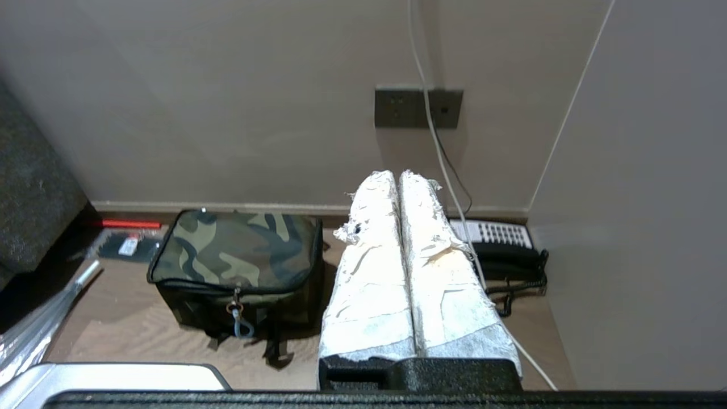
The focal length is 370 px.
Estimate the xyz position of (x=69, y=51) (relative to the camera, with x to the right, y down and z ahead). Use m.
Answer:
(-0.576, -0.305, 0.708)

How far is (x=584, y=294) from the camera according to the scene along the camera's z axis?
70.4 centimetres

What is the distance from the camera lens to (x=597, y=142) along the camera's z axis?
0.66m

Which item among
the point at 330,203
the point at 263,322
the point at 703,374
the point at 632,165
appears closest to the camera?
the point at 703,374

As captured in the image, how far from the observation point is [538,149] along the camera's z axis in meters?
0.84

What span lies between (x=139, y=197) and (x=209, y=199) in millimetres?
193

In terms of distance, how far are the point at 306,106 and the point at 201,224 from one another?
1.121 feet

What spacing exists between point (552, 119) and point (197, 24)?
2.406 feet

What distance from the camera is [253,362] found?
76.2 cm

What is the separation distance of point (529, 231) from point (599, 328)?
348 mm

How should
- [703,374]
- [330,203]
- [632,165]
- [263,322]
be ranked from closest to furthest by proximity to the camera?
[703,374] → [632,165] → [263,322] → [330,203]

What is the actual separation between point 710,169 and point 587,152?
268mm

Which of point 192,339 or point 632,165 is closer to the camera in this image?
point 632,165

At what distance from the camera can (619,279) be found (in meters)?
0.60

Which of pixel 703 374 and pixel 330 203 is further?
pixel 330 203

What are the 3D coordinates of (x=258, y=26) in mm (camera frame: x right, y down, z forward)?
(-193, -330, 665)

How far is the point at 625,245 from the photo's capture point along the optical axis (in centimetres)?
58.5

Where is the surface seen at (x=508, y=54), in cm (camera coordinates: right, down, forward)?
(27.2, -28.9, 68.8)

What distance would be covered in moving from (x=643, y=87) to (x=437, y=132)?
370 millimetres

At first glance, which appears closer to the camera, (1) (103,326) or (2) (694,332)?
(2) (694,332)

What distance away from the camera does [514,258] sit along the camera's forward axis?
2.857ft

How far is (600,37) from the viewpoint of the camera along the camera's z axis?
0.66m

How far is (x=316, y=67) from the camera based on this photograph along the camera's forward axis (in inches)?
28.15
